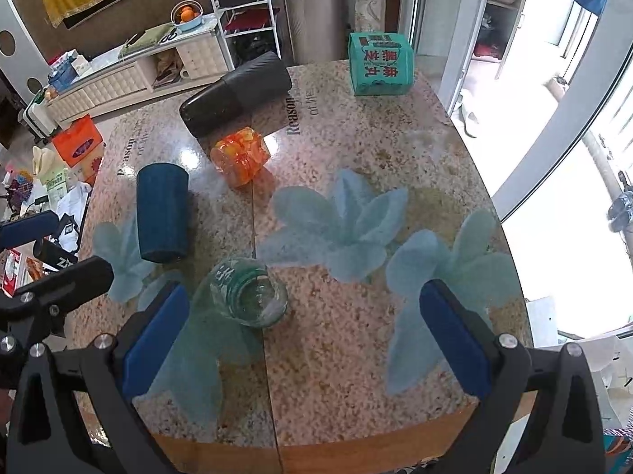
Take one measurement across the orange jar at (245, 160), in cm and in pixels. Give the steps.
Real size ≈ 6.5 cm
Edge pixels: (227, 135), (256, 176)
Size in pixels = √((256 − 227)² + (176 − 135)²) = 50 px
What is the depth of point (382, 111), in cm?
42.2
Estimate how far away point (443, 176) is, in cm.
35.5
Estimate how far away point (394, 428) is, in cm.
21.3
